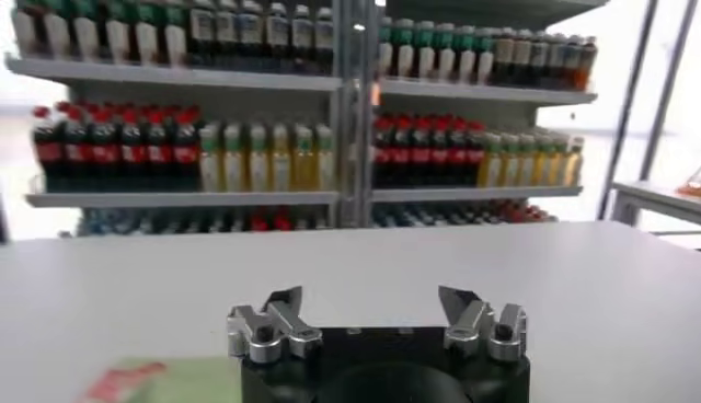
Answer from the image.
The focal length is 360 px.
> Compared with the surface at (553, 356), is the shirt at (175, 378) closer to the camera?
Yes
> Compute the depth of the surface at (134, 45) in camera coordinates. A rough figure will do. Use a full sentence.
The surface at (134, 45) is at a depth of 102 centimetres.
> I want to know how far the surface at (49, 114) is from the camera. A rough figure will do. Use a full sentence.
In this image, the depth of the surface at (49, 114) is roughly 101 centimetres.
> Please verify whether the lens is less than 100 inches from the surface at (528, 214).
Yes
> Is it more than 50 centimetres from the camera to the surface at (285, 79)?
Yes
